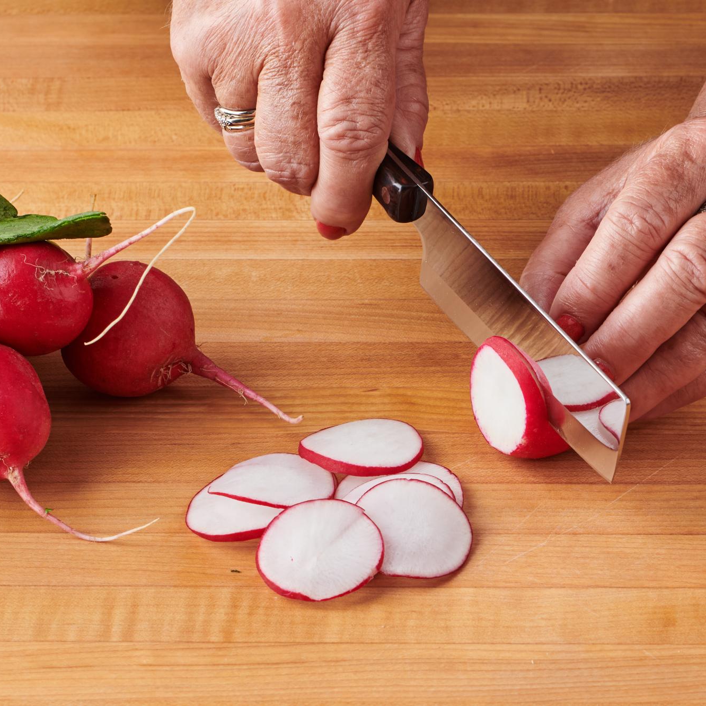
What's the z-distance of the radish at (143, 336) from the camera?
51.7 cm
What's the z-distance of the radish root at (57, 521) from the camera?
48.2 cm
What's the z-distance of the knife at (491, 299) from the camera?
52.7 cm
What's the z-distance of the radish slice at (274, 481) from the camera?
50.4 cm
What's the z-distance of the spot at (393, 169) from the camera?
53.3 cm
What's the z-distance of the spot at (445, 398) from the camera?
54.9 cm
